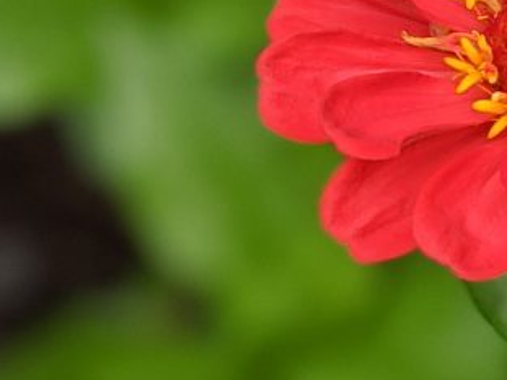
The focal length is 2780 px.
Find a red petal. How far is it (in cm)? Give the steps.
Pixel: (339, 57)
Endpoints: (255, 66), (437, 53)
Size in the image = √((437 - 255)² + (66 - 53)²) = 182 px
Real size ≈ 1.8 cm
Depth = focal length × real size / size in the image = 2780 × 1.8 / 182 = 27.5 cm
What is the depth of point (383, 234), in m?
0.271
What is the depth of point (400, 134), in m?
0.271
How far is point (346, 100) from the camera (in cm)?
27.0
